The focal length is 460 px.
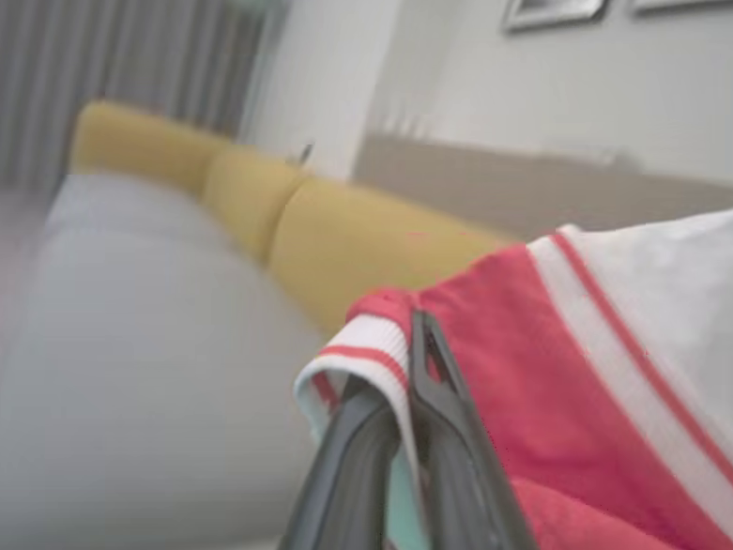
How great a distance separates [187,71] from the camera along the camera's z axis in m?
3.317

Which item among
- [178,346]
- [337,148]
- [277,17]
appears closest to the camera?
[178,346]

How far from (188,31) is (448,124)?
2354 mm

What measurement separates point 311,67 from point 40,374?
224.0cm

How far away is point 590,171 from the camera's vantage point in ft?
3.161

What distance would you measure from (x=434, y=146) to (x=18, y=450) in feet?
4.215

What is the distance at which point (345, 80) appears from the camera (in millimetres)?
2073

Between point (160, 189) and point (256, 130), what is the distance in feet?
3.395

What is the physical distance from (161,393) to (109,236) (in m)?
0.789

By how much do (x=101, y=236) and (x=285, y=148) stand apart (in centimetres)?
149.8

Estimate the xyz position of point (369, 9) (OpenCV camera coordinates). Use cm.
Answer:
(1.5, -114.2, 199.8)

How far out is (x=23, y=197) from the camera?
9.119ft

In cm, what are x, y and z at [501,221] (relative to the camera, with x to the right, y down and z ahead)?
(34.8, -13.7, 115.6)

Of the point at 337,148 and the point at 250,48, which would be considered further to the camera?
the point at 250,48

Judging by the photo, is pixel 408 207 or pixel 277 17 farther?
pixel 277 17

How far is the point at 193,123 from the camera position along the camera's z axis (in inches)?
134.55

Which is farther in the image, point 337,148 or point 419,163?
point 337,148

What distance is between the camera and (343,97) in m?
2.080

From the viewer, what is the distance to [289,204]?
5.112 ft

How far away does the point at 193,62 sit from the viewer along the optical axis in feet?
10.873

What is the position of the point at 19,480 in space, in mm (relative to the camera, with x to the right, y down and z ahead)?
(-334, 198, 449)

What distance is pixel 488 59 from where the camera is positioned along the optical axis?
1663mm

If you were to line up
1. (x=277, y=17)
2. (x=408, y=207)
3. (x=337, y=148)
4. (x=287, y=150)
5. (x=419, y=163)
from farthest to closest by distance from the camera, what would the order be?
(x=277, y=17) → (x=287, y=150) → (x=337, y=148) → (x=419, y=163) → (x=408, y=207)
